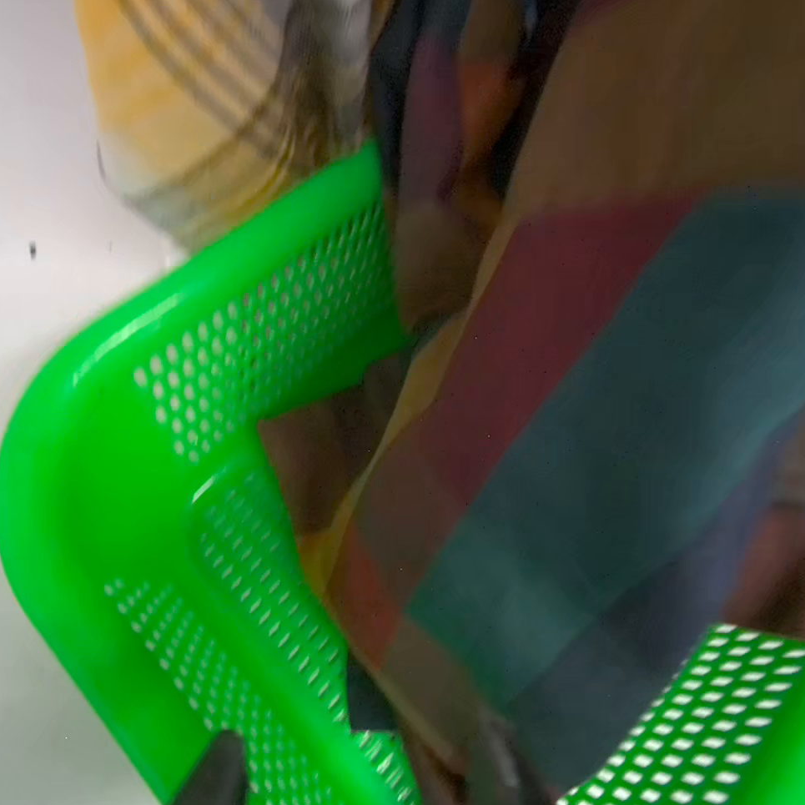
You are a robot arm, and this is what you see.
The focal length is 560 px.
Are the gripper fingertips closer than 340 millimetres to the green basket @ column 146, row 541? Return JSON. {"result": true}
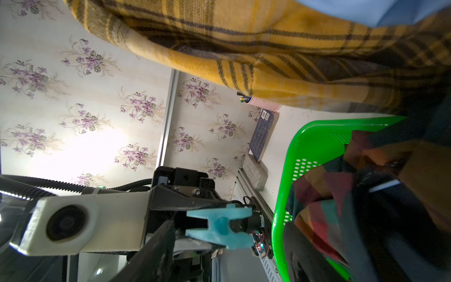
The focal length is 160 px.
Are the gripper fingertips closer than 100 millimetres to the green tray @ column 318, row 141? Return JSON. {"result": false}
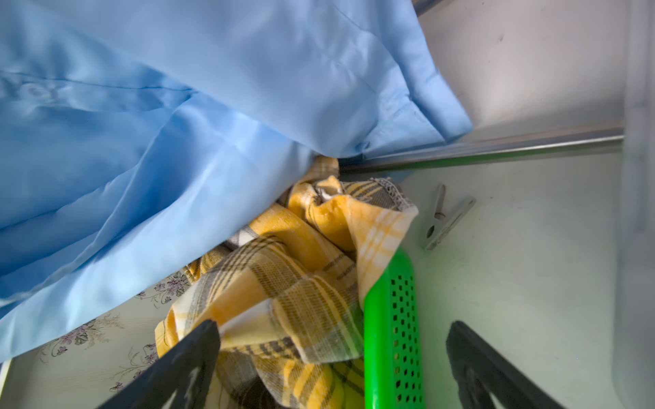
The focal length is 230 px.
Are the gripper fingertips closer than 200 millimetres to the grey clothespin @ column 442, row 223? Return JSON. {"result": true}
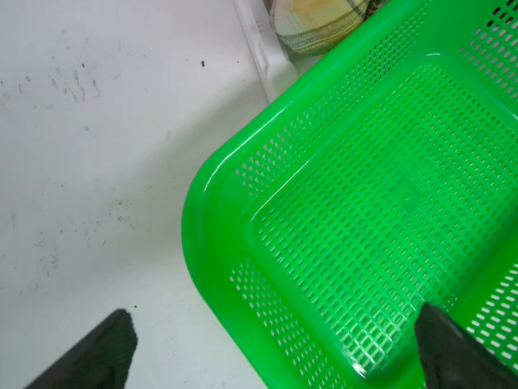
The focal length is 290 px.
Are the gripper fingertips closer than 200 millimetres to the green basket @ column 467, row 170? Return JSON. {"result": false}
